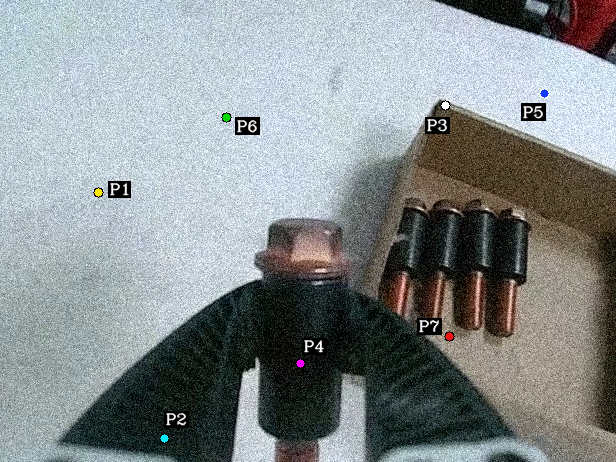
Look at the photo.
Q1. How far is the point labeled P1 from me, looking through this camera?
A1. 11.2 inches

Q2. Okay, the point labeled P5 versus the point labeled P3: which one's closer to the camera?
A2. The point labeled P3

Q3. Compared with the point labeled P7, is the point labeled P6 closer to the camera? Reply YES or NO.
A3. NO

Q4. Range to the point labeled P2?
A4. 3.3 inches

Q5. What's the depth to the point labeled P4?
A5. 4.9 inches

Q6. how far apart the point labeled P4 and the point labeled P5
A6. 14.0 inches

